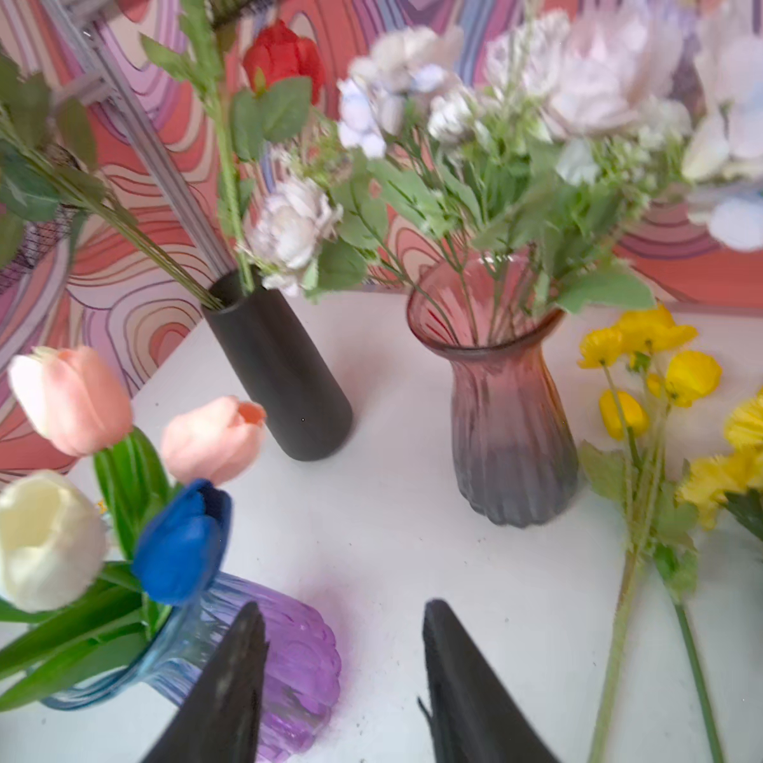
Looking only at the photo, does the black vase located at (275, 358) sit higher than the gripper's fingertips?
Yes.
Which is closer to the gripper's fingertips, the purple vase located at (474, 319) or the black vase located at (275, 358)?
My pick is the purple vase.
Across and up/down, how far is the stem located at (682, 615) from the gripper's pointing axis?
Move the gripper 24.0 centimeters to the right and 18.6 centimeters down.
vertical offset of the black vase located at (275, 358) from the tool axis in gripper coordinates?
It's 8.9 centimeters down.
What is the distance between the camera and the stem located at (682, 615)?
Roughly 30.2 centimeters from the viewpoint.
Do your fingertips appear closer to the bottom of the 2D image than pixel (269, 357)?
Yes.
